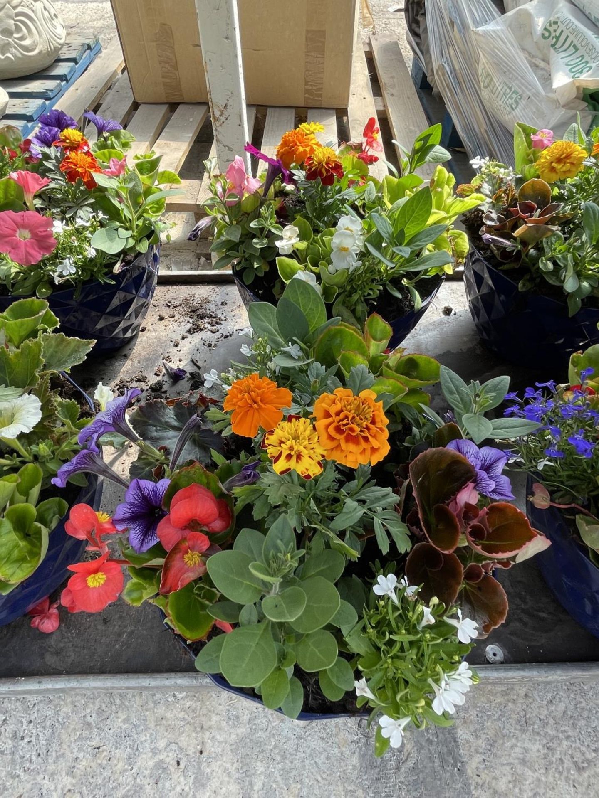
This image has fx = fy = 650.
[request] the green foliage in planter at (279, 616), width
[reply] 6.2 inches.
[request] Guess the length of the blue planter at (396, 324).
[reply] 9.2 inches.
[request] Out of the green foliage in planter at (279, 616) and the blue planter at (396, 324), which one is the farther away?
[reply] The blue planter.
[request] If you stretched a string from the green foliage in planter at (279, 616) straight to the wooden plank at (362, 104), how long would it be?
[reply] 63.8 inches.
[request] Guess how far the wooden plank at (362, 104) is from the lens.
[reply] 70.0 inches.
